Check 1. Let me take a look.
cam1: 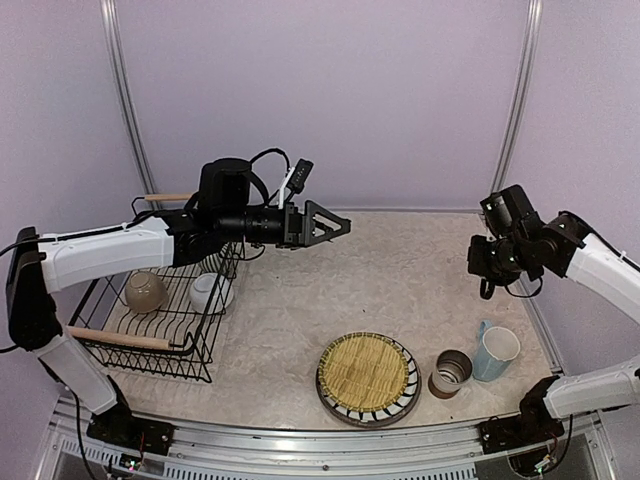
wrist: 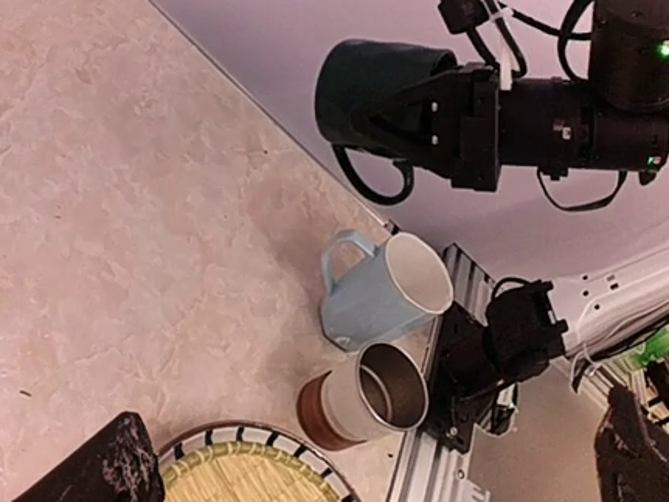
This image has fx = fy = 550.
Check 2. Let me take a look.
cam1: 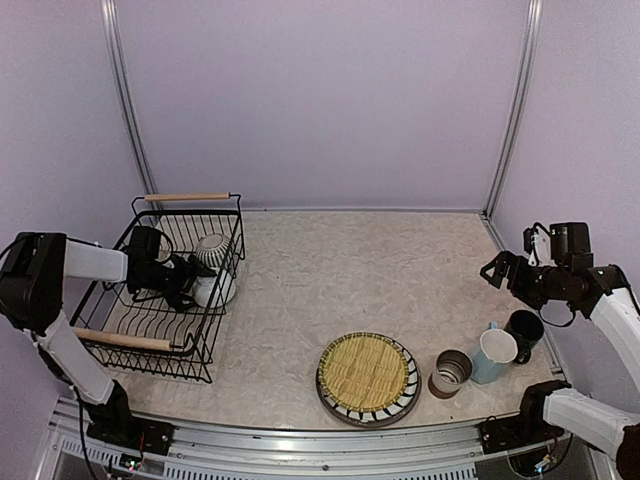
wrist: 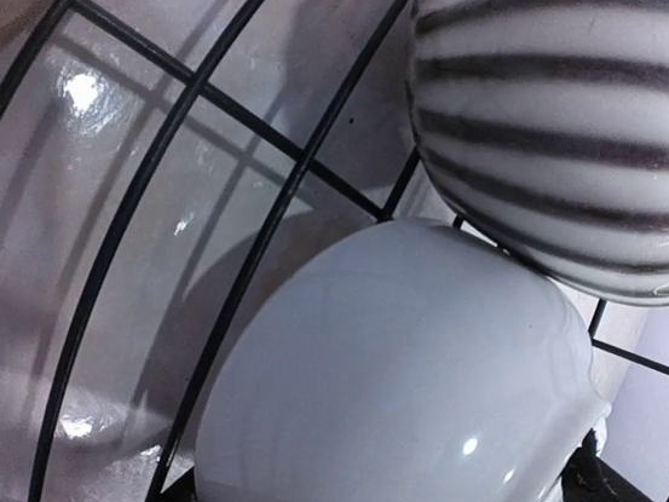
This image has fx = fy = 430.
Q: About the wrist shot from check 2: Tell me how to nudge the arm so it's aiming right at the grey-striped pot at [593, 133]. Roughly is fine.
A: 27 millimeters right; 80 millimeters up
